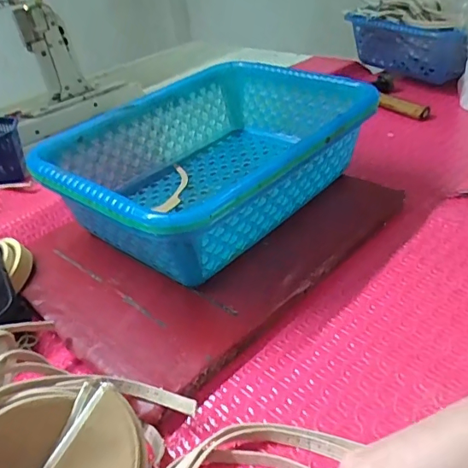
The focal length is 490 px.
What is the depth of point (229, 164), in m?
0.533
